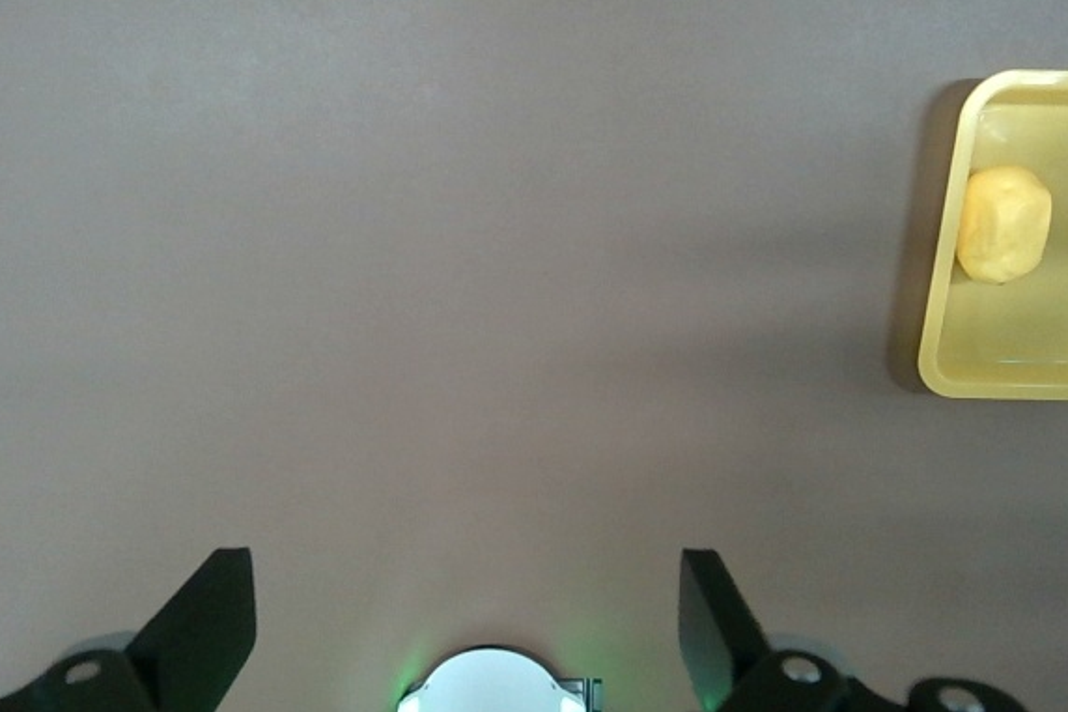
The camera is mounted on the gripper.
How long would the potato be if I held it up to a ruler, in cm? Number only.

9.0

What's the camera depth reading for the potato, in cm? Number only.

54.5

